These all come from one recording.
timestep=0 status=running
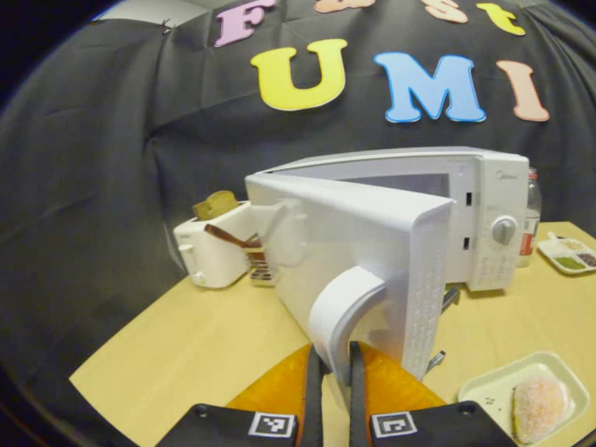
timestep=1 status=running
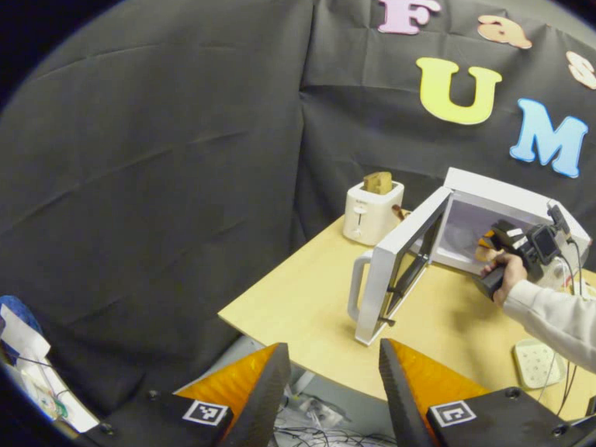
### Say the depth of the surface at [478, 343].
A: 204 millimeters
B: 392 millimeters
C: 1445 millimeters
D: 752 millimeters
B

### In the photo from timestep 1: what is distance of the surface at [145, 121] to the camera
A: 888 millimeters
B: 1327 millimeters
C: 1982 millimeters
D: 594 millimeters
D

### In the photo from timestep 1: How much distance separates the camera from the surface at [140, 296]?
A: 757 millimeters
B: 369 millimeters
A

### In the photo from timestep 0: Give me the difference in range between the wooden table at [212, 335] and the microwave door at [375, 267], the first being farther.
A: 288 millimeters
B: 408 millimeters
A

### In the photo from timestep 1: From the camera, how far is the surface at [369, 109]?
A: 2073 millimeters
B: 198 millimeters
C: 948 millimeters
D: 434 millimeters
C

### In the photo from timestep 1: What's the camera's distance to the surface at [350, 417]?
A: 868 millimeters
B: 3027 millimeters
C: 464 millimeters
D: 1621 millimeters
A

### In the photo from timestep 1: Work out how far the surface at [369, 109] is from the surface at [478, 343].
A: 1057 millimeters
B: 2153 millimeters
A

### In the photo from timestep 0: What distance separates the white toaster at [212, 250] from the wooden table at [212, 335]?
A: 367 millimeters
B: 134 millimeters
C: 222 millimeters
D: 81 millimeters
C

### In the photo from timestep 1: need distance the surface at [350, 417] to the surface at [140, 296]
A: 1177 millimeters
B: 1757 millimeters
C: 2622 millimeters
A

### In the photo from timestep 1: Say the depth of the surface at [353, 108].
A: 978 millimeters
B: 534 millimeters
A

